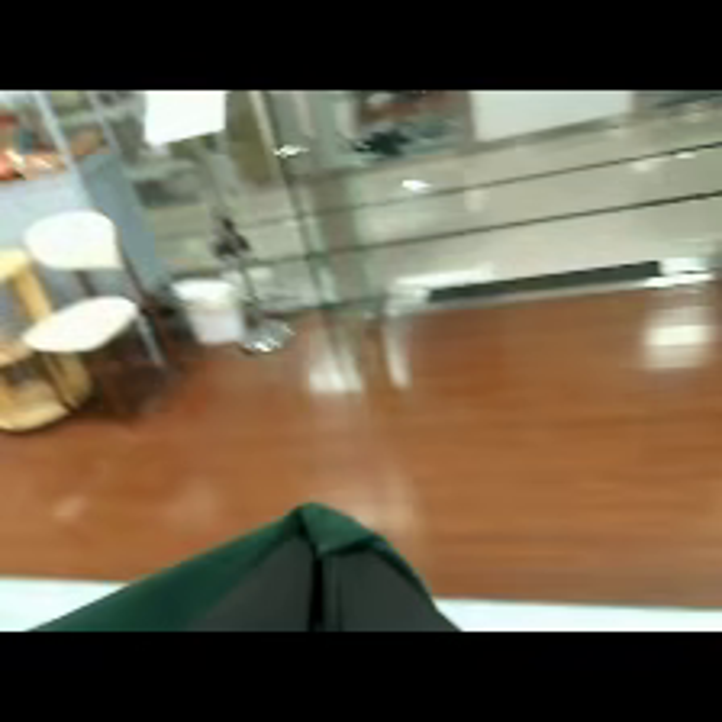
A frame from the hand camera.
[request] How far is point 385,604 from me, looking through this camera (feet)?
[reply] 0.5 feet
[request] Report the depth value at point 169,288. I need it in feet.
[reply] 13.7 feet
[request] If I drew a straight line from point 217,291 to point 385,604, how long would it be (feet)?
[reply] 13.3 feet
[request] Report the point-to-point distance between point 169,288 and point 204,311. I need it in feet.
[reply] 0.9 feet
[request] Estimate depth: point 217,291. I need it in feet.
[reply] 13.4 feet
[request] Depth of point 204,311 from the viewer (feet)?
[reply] 13.5 feet
